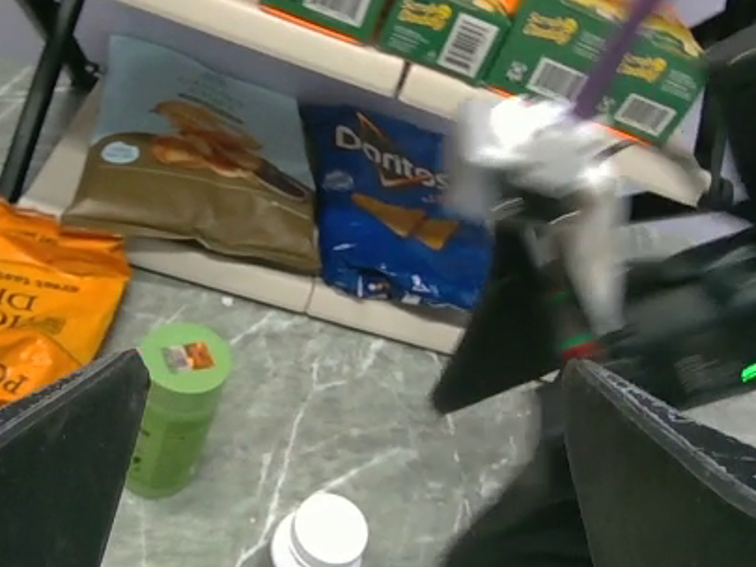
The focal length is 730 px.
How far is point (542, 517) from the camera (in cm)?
25.0
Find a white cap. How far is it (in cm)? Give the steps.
Location: (331, 532)
Edges: (292, 533), (366, 533)
Size in the image = 366 - 292 = 74 px
Physical size: about 3.9 cm
Distance = focal length * physical size / size in the image = 730 * 3.9 / 74 = 38.5 cm
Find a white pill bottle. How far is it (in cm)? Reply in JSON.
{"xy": [310, 564], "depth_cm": 36.2}
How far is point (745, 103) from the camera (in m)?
0.218
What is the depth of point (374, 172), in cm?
68.7
